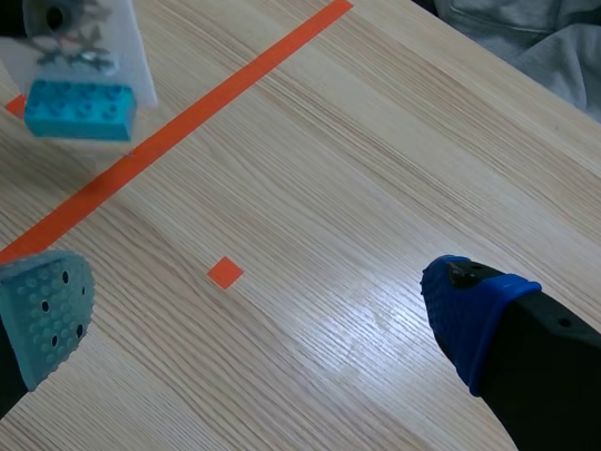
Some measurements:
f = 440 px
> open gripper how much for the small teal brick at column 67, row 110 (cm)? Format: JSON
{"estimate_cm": 3.3}
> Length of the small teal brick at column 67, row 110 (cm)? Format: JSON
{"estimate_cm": 6.0}
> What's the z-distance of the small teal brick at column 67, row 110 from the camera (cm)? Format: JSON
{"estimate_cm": 25.2}
